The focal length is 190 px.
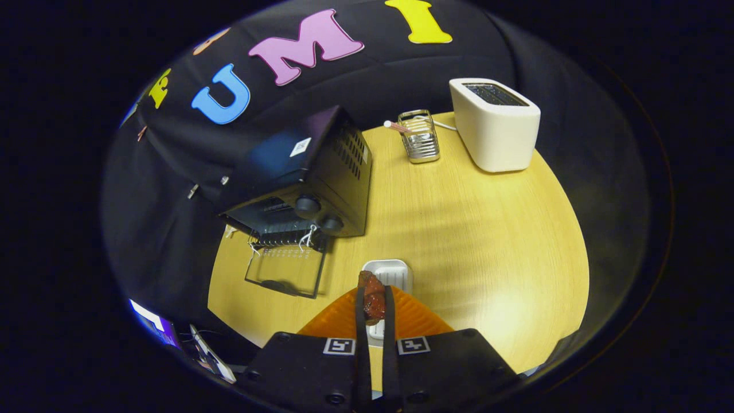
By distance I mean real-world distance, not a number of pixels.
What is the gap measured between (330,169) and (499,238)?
291 millimetres

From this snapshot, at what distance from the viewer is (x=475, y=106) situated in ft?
0.677

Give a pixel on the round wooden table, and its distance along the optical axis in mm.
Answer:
[470, 229], 279 mm

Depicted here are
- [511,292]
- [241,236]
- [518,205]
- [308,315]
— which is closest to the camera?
[511,292]

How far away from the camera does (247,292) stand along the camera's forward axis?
0.413 metres

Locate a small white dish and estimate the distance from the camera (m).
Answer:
[390,272], 0.284 m

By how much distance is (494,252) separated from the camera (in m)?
0.242

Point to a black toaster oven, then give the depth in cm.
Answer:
[312,175], 22.8 cm

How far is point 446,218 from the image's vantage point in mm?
309

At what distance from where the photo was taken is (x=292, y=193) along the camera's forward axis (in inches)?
9.36

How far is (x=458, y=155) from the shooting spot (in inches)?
14.53

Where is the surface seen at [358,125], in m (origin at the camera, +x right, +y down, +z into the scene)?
(-0.054, -0.387, 0.638)

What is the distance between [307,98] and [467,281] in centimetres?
76.2

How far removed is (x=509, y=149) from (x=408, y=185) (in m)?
0.221

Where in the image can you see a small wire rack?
[420,136]

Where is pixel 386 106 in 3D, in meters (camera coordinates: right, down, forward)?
(0.051, -0.439, 0.563)

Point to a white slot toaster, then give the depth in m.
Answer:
[496, 124], 0.196 m

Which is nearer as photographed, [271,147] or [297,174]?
[297,174]

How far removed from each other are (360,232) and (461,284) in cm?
20.0

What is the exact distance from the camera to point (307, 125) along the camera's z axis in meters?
0.308

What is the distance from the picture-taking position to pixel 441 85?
462 mm

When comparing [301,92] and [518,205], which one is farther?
[301,92]
